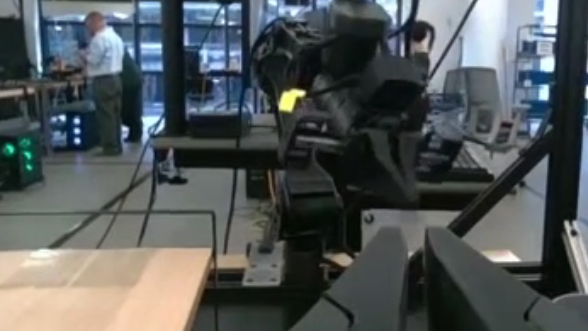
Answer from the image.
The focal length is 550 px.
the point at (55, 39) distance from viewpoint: 17.4ft
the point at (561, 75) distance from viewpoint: 2.3ft
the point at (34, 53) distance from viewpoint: 17.3ft
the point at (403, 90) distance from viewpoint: 1.7ft
